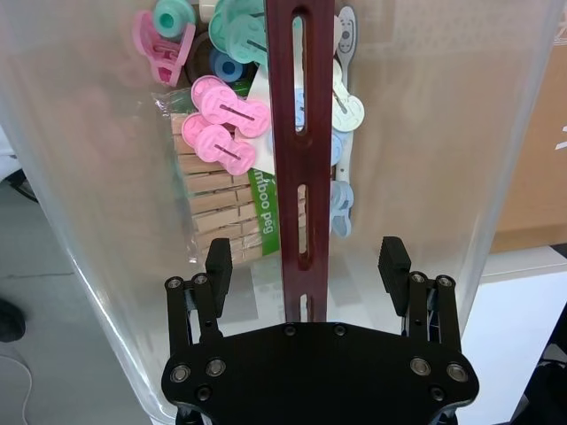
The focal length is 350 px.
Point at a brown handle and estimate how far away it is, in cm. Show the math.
Position in the image: (304, 152)
Edge pixels: (275, 160), (330, 160)
Size in the image = 330 - 275 = 55 px
Actual size ~ 1.8 cm
Depth = focal length * actual size / size in the image = 350 * 1.8 / 55 = 11.5 cm
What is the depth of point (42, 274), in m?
0.916
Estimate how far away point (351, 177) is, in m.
0.321
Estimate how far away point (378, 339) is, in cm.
10.3
